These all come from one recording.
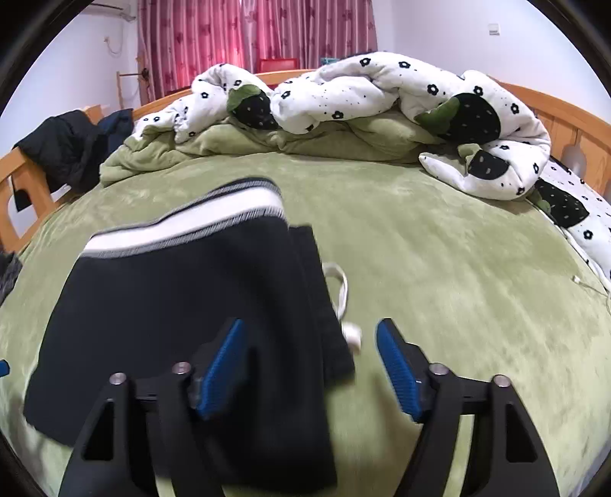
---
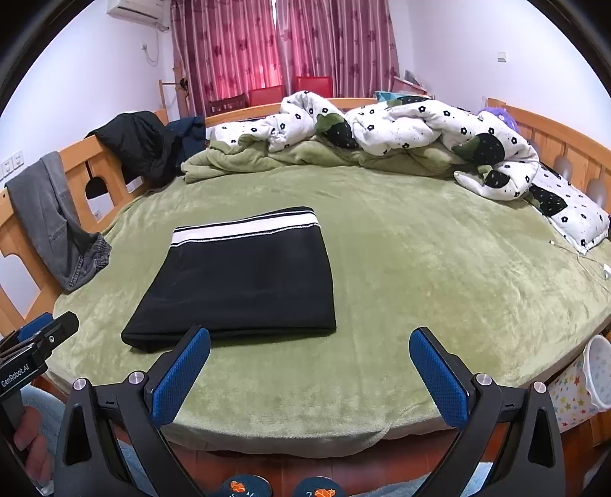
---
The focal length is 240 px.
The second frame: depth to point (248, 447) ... 8.8 inches
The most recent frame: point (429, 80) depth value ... 61.2 inches
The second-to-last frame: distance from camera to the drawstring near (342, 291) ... 8.9 inches
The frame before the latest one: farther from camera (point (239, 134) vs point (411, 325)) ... point (239, 134)
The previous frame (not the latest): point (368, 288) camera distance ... 8.9 inches
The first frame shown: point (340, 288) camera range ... 9.0 inches
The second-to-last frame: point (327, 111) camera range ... 17.0 inches
